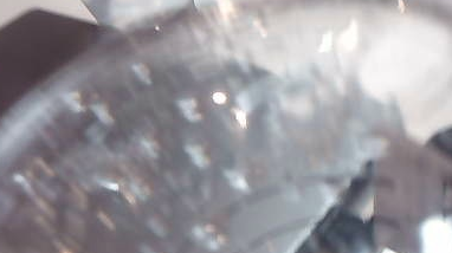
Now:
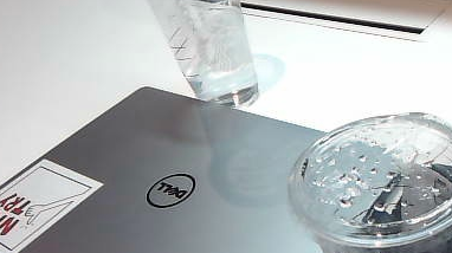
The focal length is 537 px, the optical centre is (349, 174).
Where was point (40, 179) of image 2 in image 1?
out of view
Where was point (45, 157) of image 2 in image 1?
out of view
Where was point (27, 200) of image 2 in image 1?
out of view
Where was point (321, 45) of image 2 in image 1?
out of view
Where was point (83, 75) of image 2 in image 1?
out of view
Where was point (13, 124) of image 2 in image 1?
out of view
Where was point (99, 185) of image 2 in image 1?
out of view
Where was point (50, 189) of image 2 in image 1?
out of view
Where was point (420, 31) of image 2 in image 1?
out of view
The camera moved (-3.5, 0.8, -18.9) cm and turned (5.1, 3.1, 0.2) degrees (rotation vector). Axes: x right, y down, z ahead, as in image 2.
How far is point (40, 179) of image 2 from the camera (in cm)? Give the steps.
Same point in image 1: out of view, so can't triangulate
Depth by eye ≈ 48.3 cm
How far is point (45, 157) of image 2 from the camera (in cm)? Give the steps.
Same point in image 1: out of view, so can't triangulate
Depth by eye ≈ 50.9 cm
